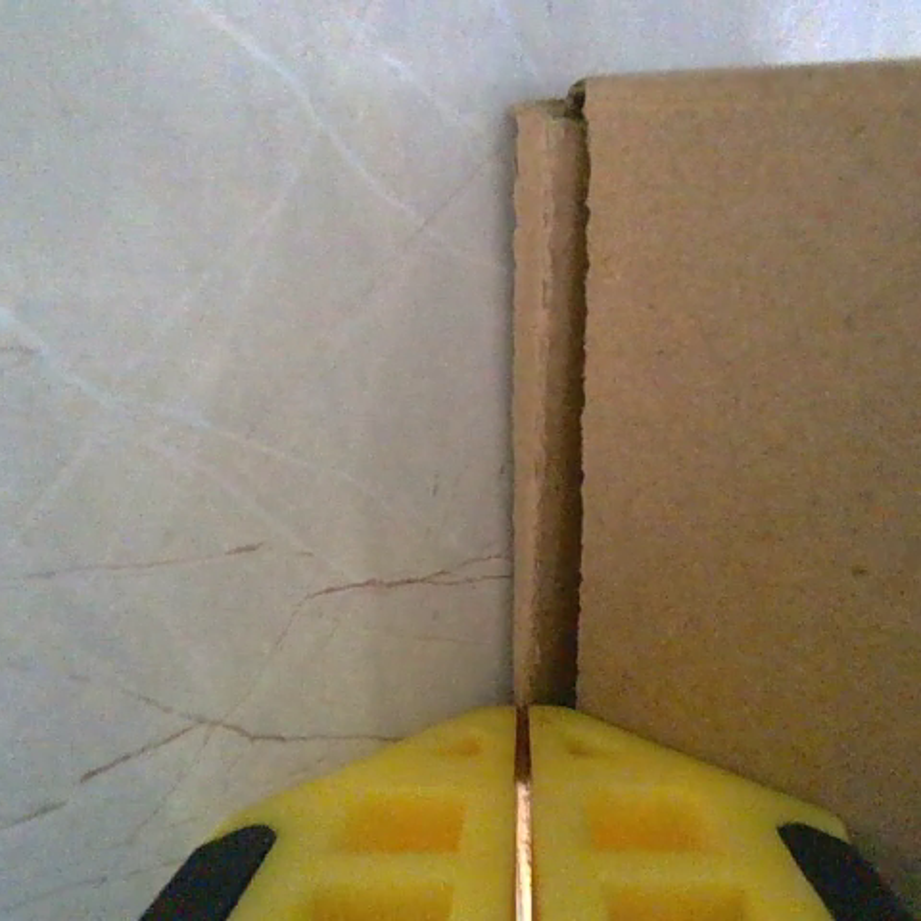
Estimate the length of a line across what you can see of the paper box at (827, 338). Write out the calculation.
True size ≈ 6.2 cm
Endpoints: (827, 66), (827, 806)
Size in the image = 806 - 66 = 740 px
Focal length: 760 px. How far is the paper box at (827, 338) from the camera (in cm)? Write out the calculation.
Distance = focal length × true size / size in the image = 760 × 6.2 / 740 = 6.4 cm
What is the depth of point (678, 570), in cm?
7.2
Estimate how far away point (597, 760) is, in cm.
7.5
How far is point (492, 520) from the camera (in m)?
0.083
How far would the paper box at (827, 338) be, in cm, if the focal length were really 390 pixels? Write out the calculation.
Distance = focal length × true size / size in the image = 390 × 6.2 / 740 = 3.3 cm
